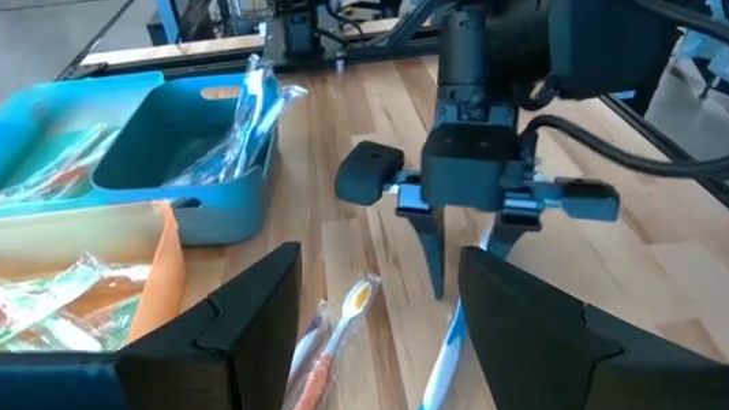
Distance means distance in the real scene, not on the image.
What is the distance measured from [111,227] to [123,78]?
281mm

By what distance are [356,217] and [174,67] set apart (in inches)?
18.27

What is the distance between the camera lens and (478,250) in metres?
0.10

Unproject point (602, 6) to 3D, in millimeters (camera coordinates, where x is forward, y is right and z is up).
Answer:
(211, 112, 94)

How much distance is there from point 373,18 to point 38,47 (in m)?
3.75

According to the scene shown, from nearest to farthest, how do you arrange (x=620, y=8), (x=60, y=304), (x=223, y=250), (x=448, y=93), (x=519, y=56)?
1. (x=620, y=8)
2. (x=519, y=56)
3. (x=448, y=93)
4. (x=60, y=304)
5. (x=223, y=250)

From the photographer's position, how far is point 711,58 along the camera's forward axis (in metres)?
2.32

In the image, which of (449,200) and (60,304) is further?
(60,304)

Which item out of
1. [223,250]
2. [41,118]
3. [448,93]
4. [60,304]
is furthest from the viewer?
[41,118]

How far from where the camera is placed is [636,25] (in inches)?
8.52

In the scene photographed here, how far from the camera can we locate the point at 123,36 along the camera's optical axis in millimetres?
3316

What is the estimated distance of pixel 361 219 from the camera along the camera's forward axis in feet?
1.38

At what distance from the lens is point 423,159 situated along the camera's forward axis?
25.5 cm

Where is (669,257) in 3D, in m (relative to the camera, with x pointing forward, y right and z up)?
(0.367, 0.245, -0.042)

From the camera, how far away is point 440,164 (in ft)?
0.81

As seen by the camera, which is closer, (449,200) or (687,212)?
(449,200)

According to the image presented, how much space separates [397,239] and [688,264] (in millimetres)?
229

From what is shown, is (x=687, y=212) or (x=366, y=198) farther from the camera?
(x=687, y=212)

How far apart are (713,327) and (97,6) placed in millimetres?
5107

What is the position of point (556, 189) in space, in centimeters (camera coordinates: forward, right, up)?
(28.4, 12.0, 1.0)

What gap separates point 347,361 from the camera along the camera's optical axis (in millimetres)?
310

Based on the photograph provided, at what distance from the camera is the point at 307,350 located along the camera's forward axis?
31.4 cm

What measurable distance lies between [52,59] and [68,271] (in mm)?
3647
